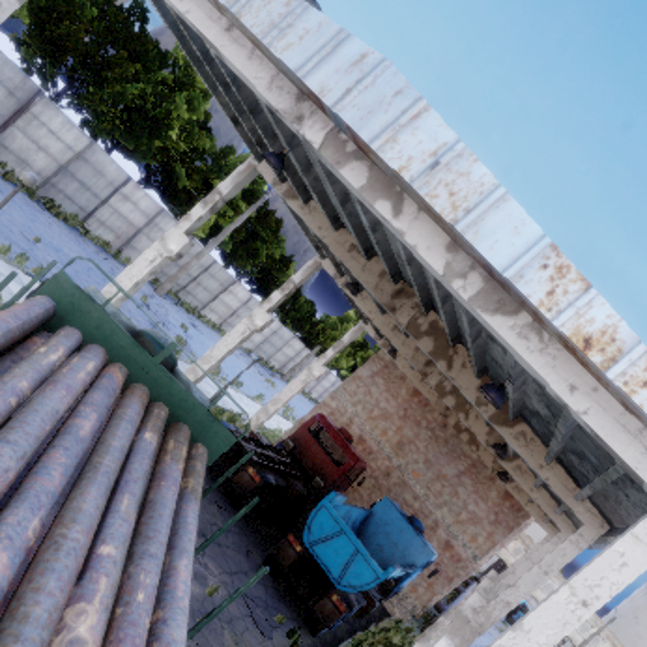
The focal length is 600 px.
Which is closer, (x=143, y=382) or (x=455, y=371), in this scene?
(x=143, y=382)

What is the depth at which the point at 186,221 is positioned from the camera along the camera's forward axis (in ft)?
58.7

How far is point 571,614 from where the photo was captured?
18.5 feet

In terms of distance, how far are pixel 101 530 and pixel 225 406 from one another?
24.5 meters

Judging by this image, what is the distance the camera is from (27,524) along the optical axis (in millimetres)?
4243

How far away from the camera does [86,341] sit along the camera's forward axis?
333 inches

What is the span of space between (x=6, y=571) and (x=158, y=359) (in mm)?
5016

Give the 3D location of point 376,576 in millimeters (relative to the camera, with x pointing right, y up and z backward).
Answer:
(1472, -6960, -15447)

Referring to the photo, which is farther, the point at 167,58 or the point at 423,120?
the point at 167,58

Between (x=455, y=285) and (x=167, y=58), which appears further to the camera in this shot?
(x=167, y=58)

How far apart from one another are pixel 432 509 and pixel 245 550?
11.6 meters

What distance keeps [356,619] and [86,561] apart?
18.5 m

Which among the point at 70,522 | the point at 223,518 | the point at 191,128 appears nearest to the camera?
the point at 70,522

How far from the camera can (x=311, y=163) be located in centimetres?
1392

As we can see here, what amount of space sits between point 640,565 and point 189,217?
15084 mm

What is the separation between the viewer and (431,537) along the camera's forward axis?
84.0 ft

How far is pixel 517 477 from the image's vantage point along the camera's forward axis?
59.9ft

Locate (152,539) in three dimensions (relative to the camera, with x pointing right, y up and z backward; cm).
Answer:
(-159, -203, -546)

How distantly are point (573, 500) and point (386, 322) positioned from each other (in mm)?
10522

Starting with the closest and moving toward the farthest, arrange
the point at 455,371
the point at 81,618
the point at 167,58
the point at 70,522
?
the point at 81,618 < the point at 70,522 < the point at 455,371 < the point at 167,58

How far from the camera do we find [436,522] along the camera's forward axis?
25762mm

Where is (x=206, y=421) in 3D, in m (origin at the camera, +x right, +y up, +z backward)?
(-1.71, -1.50, -8.88)

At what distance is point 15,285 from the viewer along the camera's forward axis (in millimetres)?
19007
